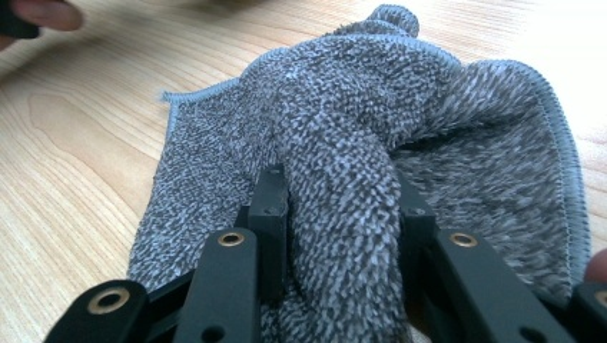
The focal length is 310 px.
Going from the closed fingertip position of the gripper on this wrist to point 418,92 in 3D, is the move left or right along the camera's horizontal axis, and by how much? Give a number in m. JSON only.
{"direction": "right", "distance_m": 0.029}

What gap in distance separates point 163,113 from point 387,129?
0.124 metres

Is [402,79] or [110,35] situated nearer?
[402,79]

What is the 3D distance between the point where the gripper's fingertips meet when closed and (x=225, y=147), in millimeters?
47

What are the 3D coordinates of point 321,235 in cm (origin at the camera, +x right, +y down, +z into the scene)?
(0.4, 1.5, 7.1)

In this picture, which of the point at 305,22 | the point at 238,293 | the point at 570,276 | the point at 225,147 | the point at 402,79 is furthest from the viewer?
the point at 305,22

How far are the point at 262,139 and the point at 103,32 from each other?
201 mm

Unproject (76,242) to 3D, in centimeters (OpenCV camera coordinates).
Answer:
(-9.4, 3.0, 12.9)

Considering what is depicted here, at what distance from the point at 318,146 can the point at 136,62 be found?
173mm

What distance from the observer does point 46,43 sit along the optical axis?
0.227 m

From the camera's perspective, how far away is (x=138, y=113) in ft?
0.557

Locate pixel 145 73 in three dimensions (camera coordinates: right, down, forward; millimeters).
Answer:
(-97, -60, 190)

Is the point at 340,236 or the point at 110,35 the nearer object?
the point at 340,236

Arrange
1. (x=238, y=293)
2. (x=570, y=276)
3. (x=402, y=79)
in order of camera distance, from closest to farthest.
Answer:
(x=238, y=293) < (x=570, y=276) < (x=402, y=79)

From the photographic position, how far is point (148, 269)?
87 millimetres

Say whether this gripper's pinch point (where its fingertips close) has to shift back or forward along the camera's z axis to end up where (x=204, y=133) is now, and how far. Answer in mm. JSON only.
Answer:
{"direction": "forward", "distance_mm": 32}

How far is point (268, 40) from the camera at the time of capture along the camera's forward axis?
193mm

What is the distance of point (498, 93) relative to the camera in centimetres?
10.2

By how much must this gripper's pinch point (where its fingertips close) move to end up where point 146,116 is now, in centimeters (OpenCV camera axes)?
(-9.3, -3.6, 5.5)

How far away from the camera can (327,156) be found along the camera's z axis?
0.080 metres

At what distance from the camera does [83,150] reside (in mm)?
159

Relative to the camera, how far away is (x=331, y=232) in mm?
71

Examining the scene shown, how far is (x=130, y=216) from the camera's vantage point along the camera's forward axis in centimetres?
13.3

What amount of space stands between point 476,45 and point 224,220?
0.160 meters

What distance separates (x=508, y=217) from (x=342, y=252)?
0.182 feet

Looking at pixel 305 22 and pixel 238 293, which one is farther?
pixel 305 22

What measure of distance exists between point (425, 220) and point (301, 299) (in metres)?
0.034
